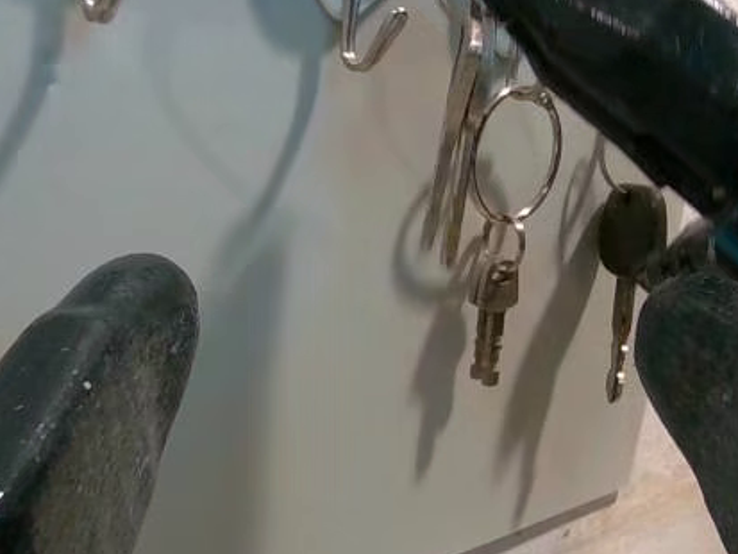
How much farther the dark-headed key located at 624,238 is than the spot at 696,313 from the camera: sixteen centimetres.
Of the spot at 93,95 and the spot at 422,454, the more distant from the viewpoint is the spot at 422,454.
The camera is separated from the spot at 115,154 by fifteen centimetres.
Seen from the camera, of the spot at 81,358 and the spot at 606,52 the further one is the spot at 606,52.
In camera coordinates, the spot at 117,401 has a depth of seven centimetres.
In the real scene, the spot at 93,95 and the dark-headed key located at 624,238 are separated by eighteen centimetres, point to point.
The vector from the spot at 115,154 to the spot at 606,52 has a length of ten centimetres.
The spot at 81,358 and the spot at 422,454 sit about eighteen centimetres from each other.
